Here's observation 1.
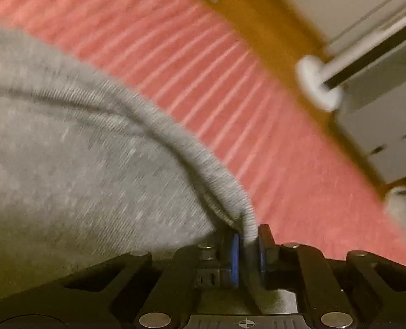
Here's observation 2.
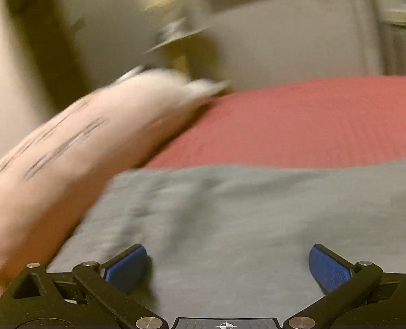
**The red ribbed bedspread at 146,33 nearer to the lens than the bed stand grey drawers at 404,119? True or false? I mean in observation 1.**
True.

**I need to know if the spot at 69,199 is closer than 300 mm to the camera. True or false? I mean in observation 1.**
True.

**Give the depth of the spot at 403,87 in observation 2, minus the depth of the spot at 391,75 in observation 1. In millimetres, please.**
-768

